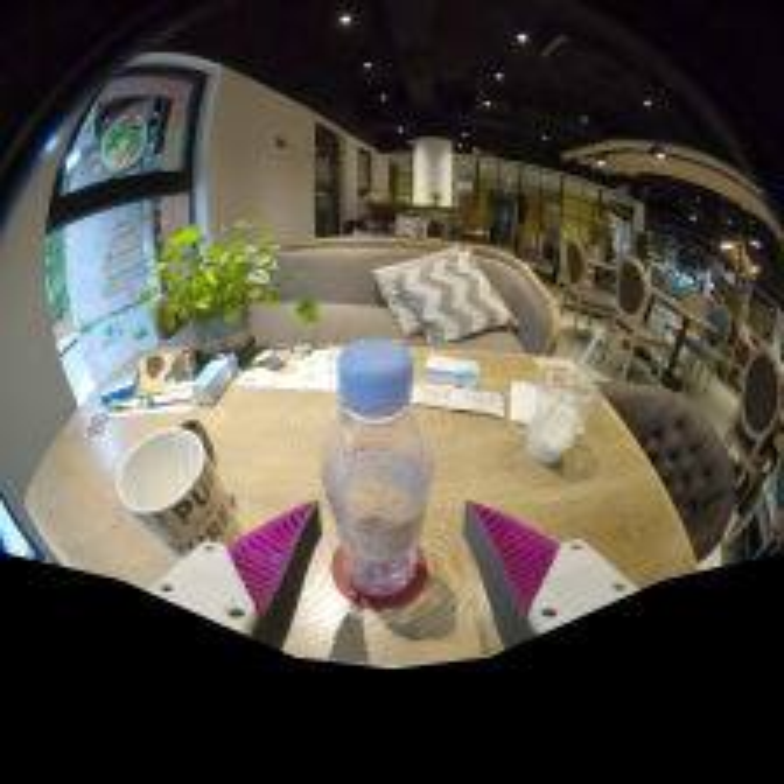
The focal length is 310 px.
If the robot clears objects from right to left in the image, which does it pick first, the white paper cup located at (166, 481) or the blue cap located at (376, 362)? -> The blue cap
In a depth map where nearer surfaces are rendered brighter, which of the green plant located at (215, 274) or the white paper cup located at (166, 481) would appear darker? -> The green plant
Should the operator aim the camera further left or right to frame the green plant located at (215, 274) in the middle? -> Left
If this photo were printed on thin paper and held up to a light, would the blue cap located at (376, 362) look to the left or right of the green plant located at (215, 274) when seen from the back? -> Left
